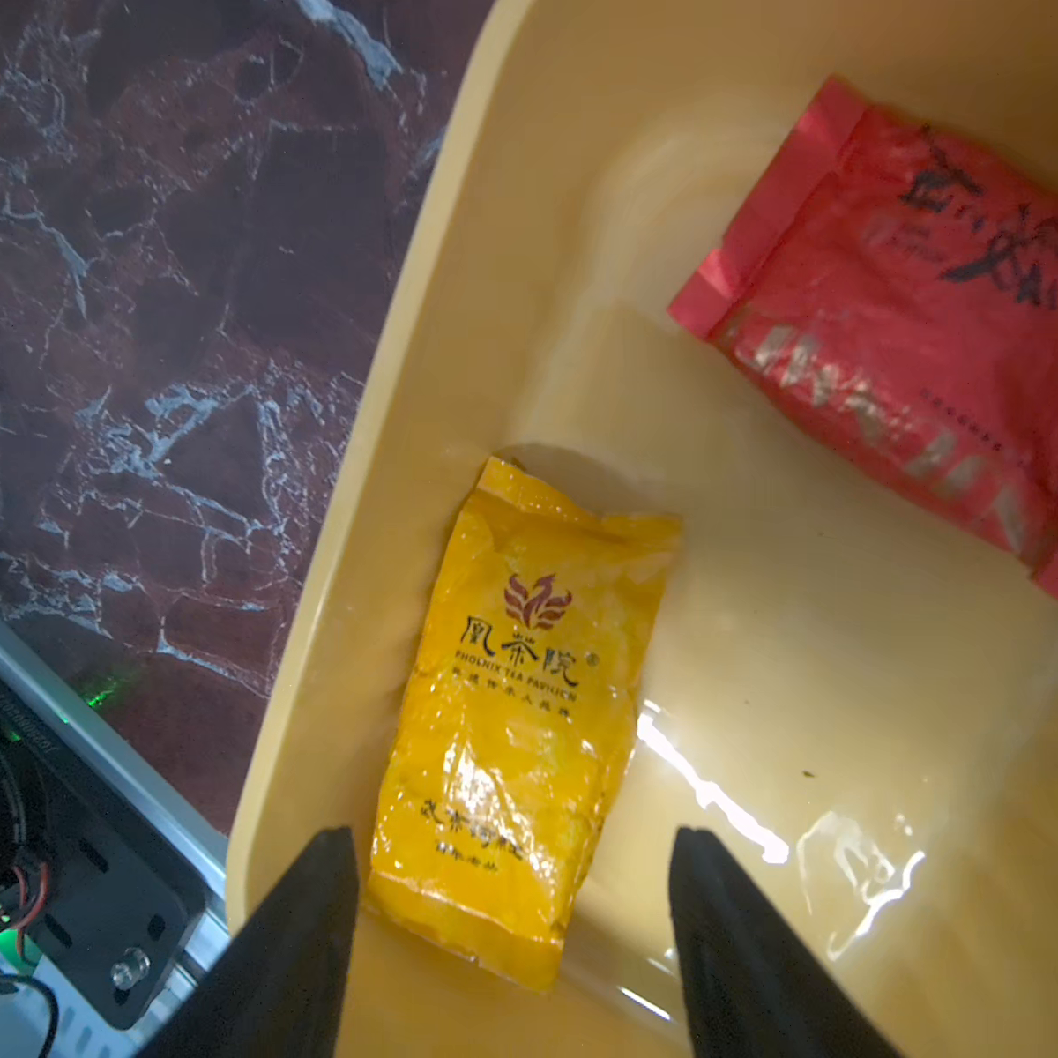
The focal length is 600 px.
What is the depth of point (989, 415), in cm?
10.9
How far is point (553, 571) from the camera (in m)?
0.142
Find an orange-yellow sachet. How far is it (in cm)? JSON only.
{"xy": [522, 723], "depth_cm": 13.9}
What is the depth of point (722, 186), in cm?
14.5
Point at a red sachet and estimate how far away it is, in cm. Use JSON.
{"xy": [997, 339], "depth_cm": 10.7}
